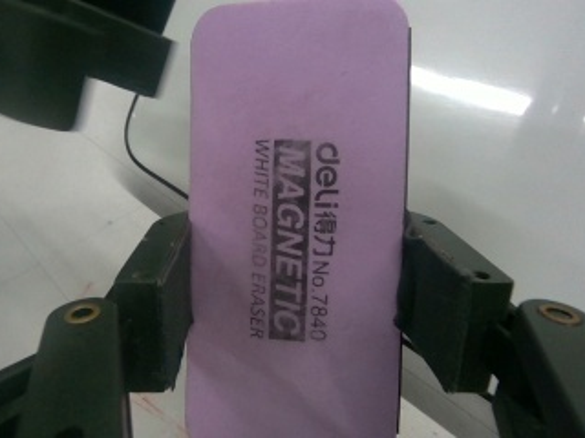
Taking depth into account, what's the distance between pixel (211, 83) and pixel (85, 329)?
53 mm
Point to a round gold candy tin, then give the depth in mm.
Not in view
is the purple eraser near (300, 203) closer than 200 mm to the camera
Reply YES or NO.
YES
